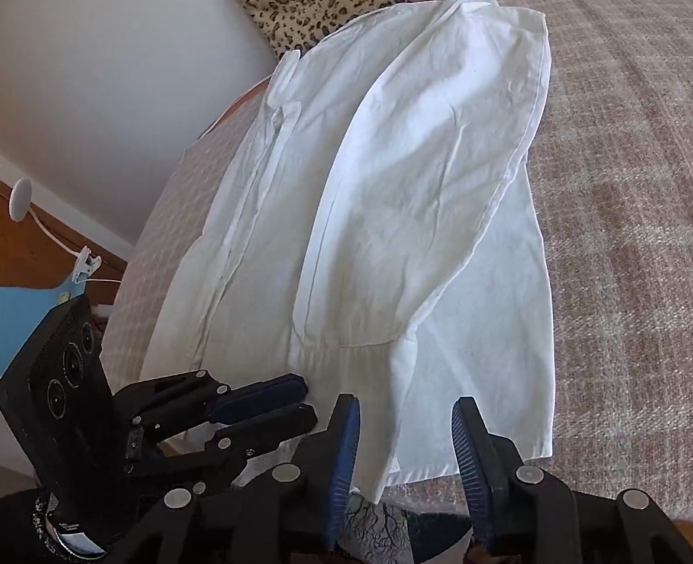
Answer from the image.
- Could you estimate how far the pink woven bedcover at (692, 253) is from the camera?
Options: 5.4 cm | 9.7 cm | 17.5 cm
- 9.7 cm
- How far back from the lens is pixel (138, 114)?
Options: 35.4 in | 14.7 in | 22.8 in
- 35.4 in
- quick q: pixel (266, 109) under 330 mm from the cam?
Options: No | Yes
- No
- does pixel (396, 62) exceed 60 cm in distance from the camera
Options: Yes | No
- No
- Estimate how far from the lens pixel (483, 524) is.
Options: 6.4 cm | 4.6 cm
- 6.4 cm
